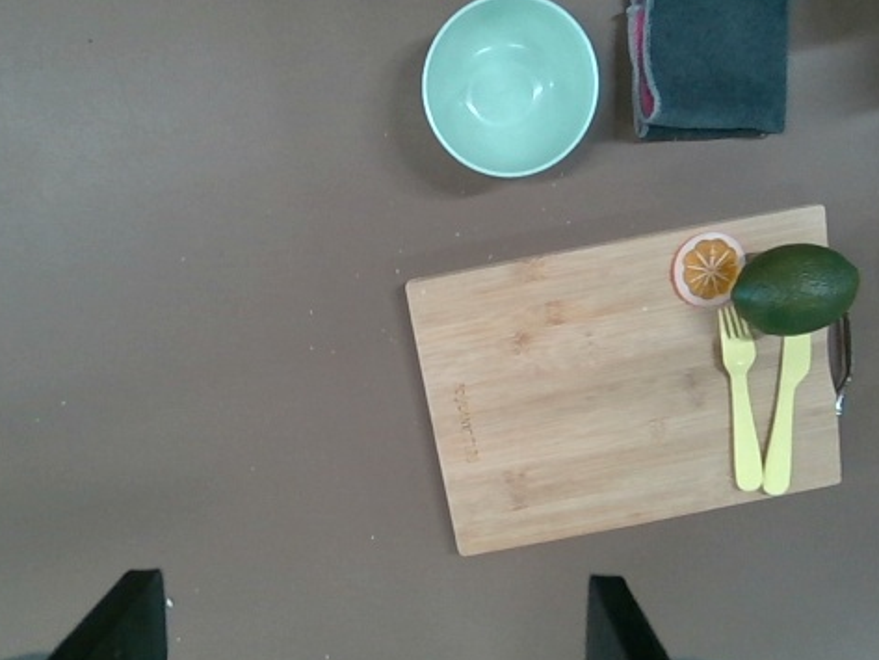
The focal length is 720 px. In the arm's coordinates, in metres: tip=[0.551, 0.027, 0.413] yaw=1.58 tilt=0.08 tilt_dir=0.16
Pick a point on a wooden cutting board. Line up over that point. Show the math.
Wooden cutting board: at (580, 402)
Where the gripper would land: (404, 303)
Gap right in the picture ≈ 0.140 m
Gap up in the picture ≈ -0.081 m
Picture right, in the arm's axes = (cos(yaw), sin(yaw)) = (cos(1.58), sin(1.58)) = (-0.009, 1.000)
Picture up, in the arm's axes = (-sin(yaw), cos(yaw)) = (-1.000, -0.009)
Move = gap right × picture right + gap up × picture up = 0.140 × (-0.009, 1.000) + (-0.081) × (-1.000, -0.009) = (0.080, 0.141) m
Target = tip + move = (0.551, 0.027) + (0.080, 0.141) = (0.631, 0.168) m
Length of the move = √(0.080² + 0.141²) = 0.162 m
Already lined up (within 0.02 m)? 0.162 ≥ 0.02, so no
